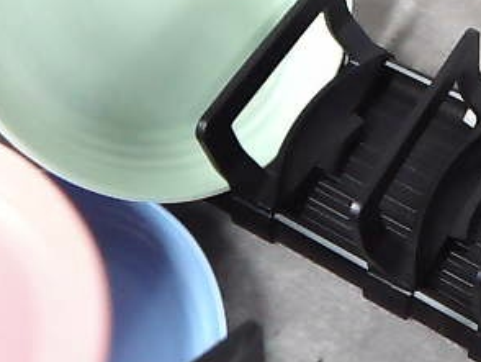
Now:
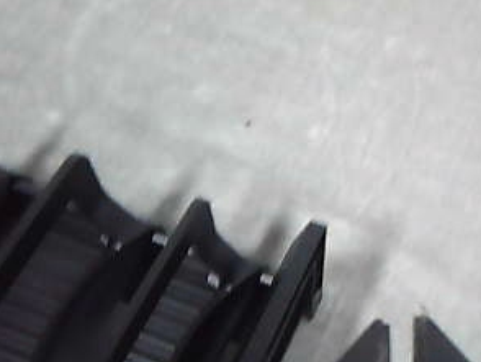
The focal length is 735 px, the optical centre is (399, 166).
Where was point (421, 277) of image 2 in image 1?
out of view
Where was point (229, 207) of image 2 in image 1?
out of view
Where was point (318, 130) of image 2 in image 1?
out of view
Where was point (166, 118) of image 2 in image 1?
out of view
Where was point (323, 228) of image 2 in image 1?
out of view
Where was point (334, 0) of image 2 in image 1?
out of view
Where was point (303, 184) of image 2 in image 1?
out of view
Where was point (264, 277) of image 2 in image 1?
out of view
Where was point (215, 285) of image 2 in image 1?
out of view
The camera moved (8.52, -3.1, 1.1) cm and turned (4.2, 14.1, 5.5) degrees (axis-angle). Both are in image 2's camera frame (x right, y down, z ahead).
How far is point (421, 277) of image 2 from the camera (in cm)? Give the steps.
In image 1: out of view, so can't triangulate
Estimated depth ≈ 39.2 cm
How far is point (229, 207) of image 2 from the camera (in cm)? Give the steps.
In image 1: out of view, so can't triangulate
Estimated depth ≈ 40.0 cm
